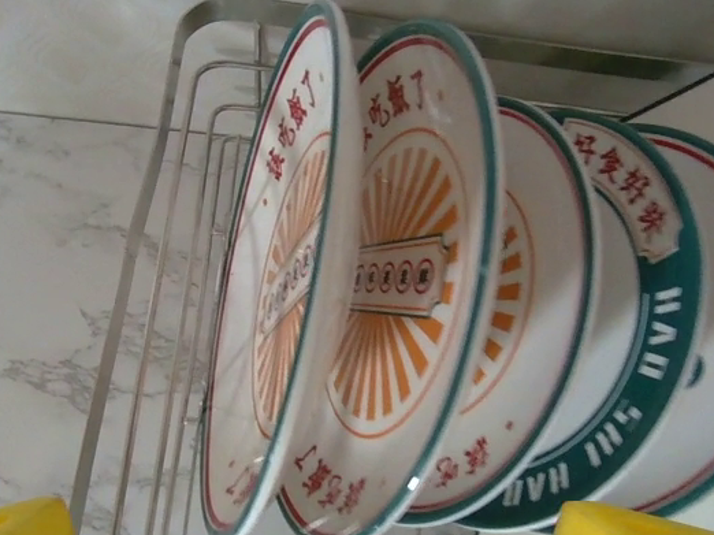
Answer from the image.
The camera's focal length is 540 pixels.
Gripper direction (vertical, image) to get away from the dish rack at 631,81: down.
The gripper is, relative to the round plate at 633,368 in this image, on the left.
The correct sideways move for the gripper to avoid the dish rack at 631,81 is to the left.
toward the round plate at 633,368, the camera-relative depth direction for the dish rack at 631,81: closer
The dish rack at 631,81 is the target; the vertical direction the round plate at 633,368 needs to travel in the image is up.
